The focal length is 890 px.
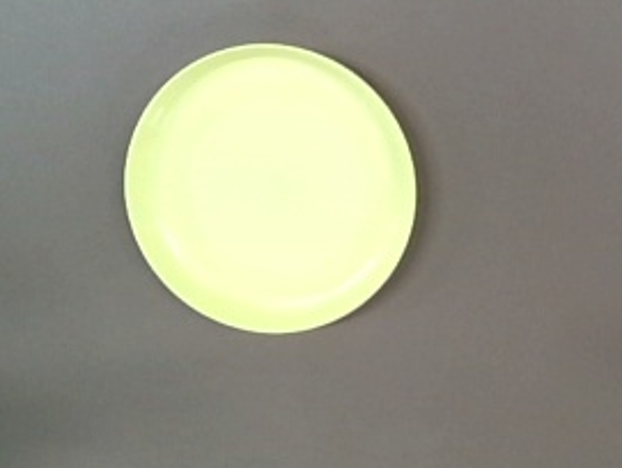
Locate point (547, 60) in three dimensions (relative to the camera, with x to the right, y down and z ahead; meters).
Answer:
(0.146, -0.107, 0.530)

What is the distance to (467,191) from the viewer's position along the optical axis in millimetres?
556

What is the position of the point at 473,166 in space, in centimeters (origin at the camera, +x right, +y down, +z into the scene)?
(10.3, -4.3, 55.1)

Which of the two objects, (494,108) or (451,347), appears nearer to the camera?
(494,108)

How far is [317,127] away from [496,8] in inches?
5.25

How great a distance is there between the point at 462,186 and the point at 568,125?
77 mm

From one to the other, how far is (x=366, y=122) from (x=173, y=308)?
0.592 ft

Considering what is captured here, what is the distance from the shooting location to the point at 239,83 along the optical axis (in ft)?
1.84

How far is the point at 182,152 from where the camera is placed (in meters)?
0.58

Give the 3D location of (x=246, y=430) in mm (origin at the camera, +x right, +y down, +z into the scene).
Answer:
(-41, 131, 617)

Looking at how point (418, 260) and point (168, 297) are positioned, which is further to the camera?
point (168, 297)

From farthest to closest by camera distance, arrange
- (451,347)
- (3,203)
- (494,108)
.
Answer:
1. (3,203)
2. (451,347)
3. (494,108)

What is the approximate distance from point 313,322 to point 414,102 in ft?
0.51

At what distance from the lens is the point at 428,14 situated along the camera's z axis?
0.54m

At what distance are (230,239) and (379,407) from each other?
14.8 centimetres

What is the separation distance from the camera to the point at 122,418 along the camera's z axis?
2.076ft

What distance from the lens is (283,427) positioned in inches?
24.09

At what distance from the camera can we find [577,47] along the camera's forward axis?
1.720ft

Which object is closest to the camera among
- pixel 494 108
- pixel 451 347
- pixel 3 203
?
pixel 494 108

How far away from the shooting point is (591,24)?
1.706ft

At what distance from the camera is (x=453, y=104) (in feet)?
1.79

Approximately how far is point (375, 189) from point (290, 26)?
0.377 ft

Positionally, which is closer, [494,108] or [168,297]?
[494,108]
